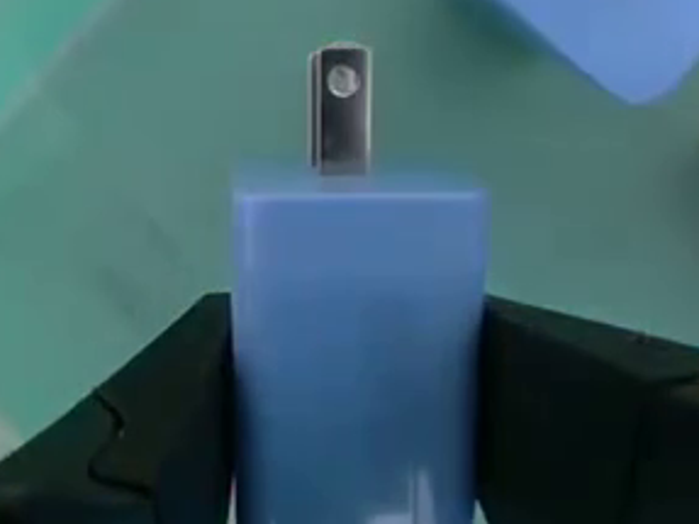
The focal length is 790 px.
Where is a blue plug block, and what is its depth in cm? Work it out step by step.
Position in the image: (361, 247)
Edge pixels: (240, 403), (474, 408)
Apparent size = √((474 − 240)² + (408 − 403)²) = 234 px
Physical size ≈ 2.5 cm
Depth = focal length × physical size / apparent size = 790 × 2.5 / 234 = 8.4 cm
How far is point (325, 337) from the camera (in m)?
0.082
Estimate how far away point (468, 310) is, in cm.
8.3
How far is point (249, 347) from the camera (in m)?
0.083
